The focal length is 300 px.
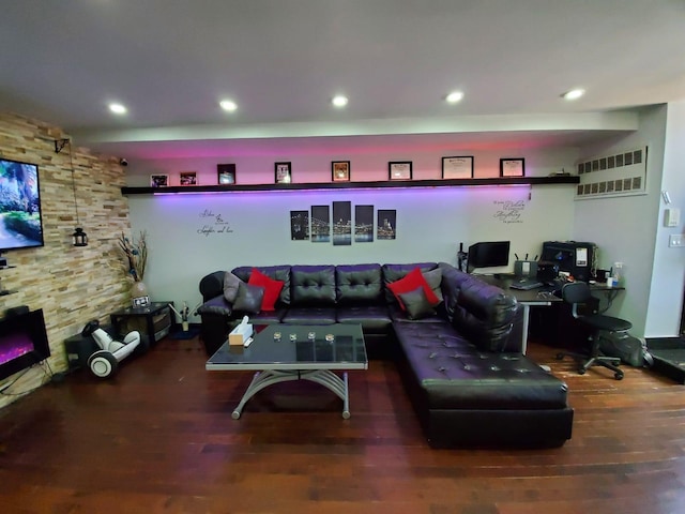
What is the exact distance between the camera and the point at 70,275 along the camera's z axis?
3.21m

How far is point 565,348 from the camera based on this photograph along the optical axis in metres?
3.46

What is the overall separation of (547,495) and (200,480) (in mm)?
1982

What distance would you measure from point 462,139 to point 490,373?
259 centimetres

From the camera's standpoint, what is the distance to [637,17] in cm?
159

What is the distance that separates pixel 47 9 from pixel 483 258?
424 cm

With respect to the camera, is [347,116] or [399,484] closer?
[399,484]

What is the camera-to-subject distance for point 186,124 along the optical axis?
3.14m

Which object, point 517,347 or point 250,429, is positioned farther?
point 517,347

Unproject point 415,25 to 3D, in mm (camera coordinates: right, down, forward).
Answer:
(399, -1262, 1614)

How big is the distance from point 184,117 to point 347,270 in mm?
2459

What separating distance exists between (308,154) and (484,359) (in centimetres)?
315

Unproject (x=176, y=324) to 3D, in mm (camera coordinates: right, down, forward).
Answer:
(-2389, 976, 4254)

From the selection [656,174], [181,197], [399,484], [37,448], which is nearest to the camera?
[399,484]

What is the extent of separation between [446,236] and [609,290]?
188cm

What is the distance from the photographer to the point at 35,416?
2.40 metres

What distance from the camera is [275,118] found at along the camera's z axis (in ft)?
9.84

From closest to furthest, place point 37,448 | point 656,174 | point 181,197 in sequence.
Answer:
point 37,448 < point 656,174 < point 181,197

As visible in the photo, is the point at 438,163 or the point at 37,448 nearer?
the point at 37,448

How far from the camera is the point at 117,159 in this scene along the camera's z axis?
396 cm

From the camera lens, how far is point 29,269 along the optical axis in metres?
2.78

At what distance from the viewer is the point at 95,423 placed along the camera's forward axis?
7.50 ft

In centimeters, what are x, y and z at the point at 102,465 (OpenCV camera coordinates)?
(-153, 133, 189)
